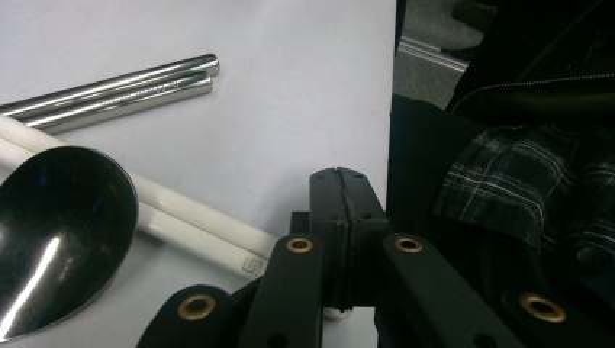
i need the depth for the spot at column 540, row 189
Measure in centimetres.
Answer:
22.0 centimetres
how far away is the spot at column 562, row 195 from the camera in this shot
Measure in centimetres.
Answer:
23.2 centimetres
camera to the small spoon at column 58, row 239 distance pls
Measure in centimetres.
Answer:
8.3 centimetres
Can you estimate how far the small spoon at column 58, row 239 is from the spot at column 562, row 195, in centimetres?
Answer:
29.6 centimetres
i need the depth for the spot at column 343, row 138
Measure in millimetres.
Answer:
133 millimetres
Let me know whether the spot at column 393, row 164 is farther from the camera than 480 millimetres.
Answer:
Nope
